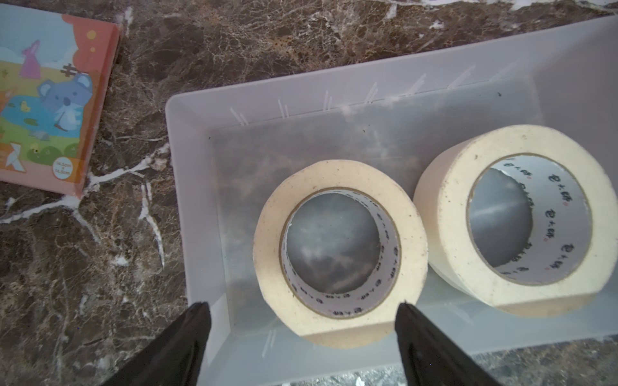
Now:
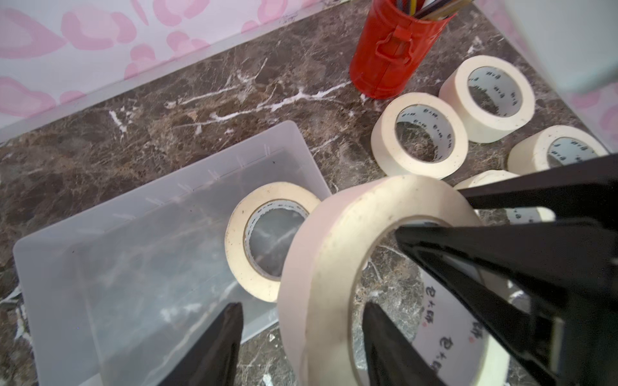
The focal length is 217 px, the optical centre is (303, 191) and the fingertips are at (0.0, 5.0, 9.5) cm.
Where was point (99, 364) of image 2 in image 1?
[225, 284]
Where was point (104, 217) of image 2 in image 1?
[259, 100]
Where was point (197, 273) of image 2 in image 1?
[354, 219]
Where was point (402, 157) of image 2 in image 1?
out of view
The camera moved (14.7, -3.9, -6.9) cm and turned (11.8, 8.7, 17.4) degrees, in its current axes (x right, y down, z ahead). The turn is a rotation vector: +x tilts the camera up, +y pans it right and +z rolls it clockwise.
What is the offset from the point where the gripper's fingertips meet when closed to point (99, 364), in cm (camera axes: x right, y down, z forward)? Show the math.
In image 1: (225, 284)
Lens distortion: small
Without the rotation = (225, 284) rotated by (-11.8, -8.7, -17.4) degrees = (218, 381)
Disparity in x = 218 − 99 = 119 px
Pixels from centre = 218 − 303 = -85 px
Depth = (focal length × move right − pixels from centre × move ahead) ÷ disparity = (217 × 14.7 − (-85) × (-6.9)) ÷ 119 = (3189.9 − 586.5) ÷ 119 = 2603.4 ÷ 119 = 21.9 cm
Right of the camera ≈ -20.7 cm
Down from the camera ≈ 16.5 cm
From the fingertips = (right, down, depth) − fingertips = (-20.7, 16.5, 21.9) − (0.0, 5.0, 9.5) = (-20.7, 11.5, 12.4) cm
Between the fingers? no
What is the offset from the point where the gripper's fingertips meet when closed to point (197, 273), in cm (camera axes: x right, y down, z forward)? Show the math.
In image 1: (354, 219)
Lens distortion: small
Without the rotation = (354, 219) rotated by (-11.8, -8.7, -17.4) degrees = (335, 252)
Disparity in x = 335 − 197 = 138 px
Pixels from centre = 335 − 303 = 32 px
Depth = (focal length × move right − pixels from centre × move ahead) ÷ disparity = (217 × 14.7 − 32 × (-6.9)) ÷ 138 = (3189.9 − (-220.8)) ÷ 138 = 3410.7 ÷ 138 = 24.7 cm
Right of the camera ≈ -12.1 cm
Down from the camera ≈ 8.7 cm
From the fingertips = (right, down, depth) − fingertips = (-12.1, 8.7, 24.7) − (0.0, 5.0, 9.5) = (-12.1, 3.7, 15.2) cm
Between the fingers? no
